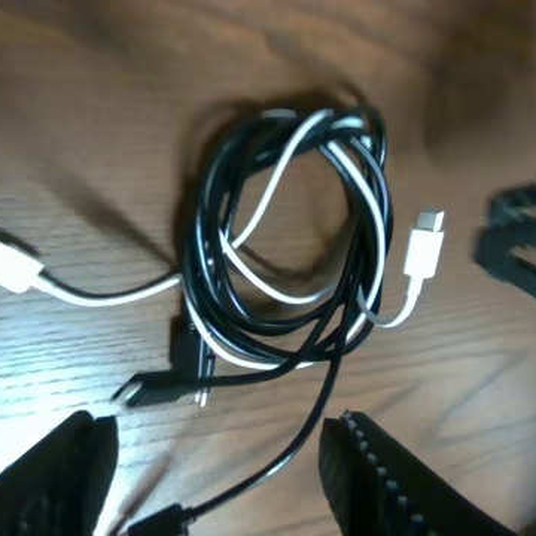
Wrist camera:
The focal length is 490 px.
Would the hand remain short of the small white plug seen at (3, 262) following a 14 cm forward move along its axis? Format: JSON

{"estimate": false}

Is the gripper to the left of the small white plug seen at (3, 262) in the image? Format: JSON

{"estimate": false}

